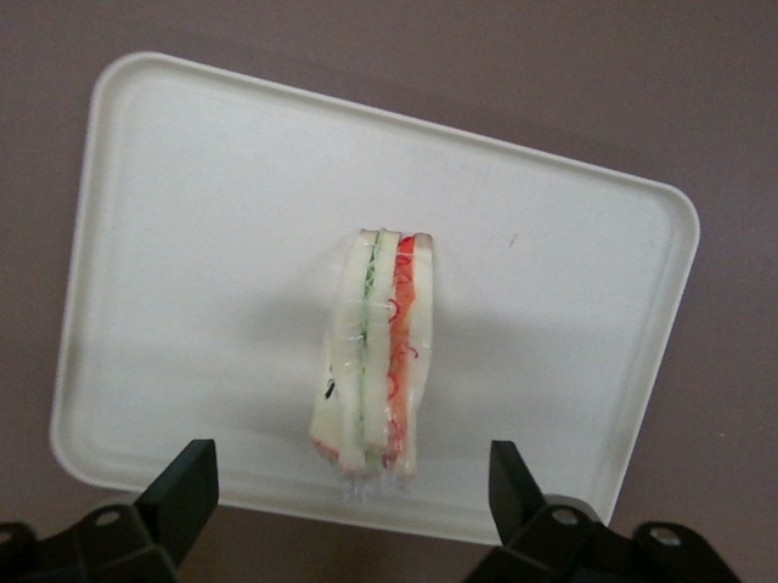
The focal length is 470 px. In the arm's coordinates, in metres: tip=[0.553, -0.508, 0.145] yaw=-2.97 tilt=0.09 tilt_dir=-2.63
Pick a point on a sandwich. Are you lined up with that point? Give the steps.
Sandwich: pixel (378, 351)
Where the gripper would land: (354, 386)
Offset right in the picture ≈ 0.013 m
Offset up in the picture ≈ 0.015 m
Picture right, in the arm's axes = (cos(yaw), sin(yaw)) = (cos(-2.97), sin(-2.97)) = (-0.985, -0.171)
Picture up, in the arm's axes = (-sin(yaw), cos(yaw)) = (0.171, -0.985)
Move = offset right * picture right + offset up * picture up = 0.013 * (-0.985, -0.171) + 0.015 * (0.171, -0.985) = (-0.010, -0.017) m
Goal = tip + move = (0.553, -0.508) + (-0.010, -0.017) = (0.543, -0.525) m
Distance to move = sqrt((-0.010)^2 + (-0.017)^2) = 0.01972 m
Lined up (within 0.02 m)? 0.01972 < 0.02, so yes
